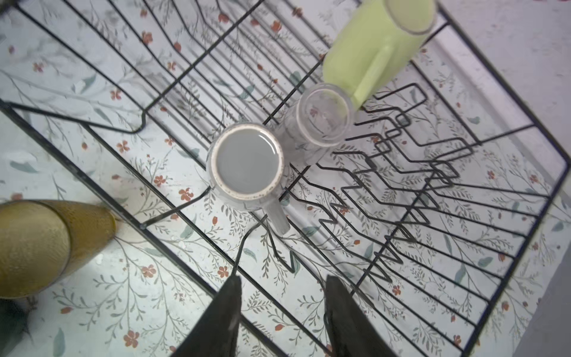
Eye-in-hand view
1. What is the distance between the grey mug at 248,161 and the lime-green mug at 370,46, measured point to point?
16.0 centimetres.
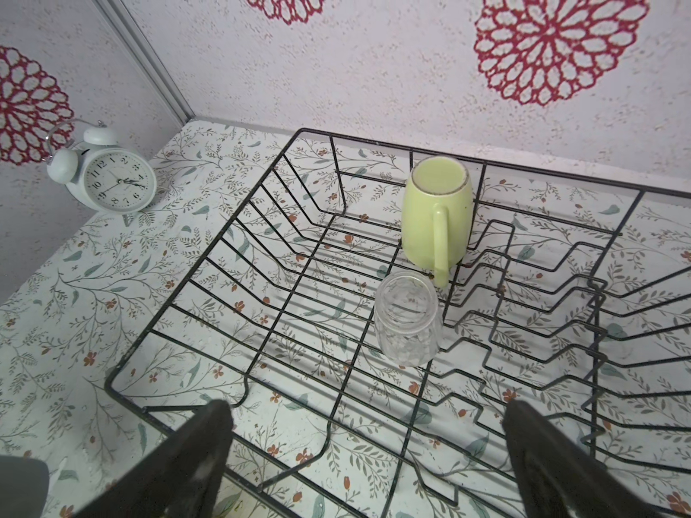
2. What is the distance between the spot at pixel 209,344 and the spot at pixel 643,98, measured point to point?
62.0 centimetres.
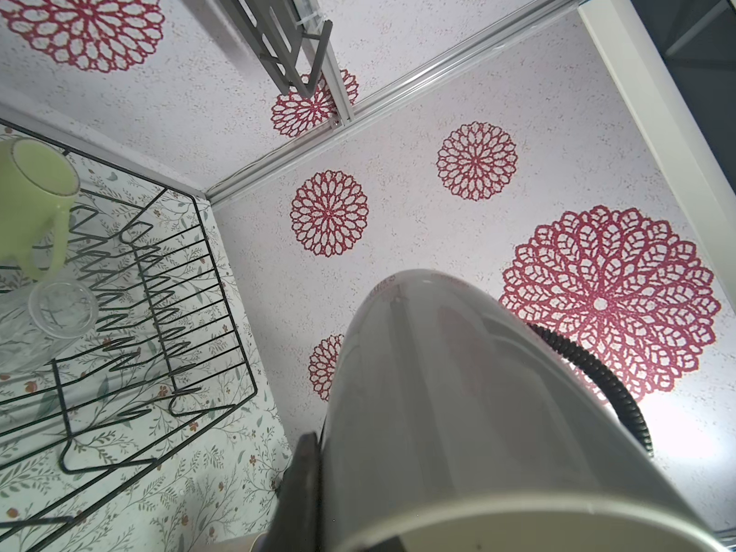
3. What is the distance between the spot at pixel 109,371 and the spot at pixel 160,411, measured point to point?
8.9 centimetres.
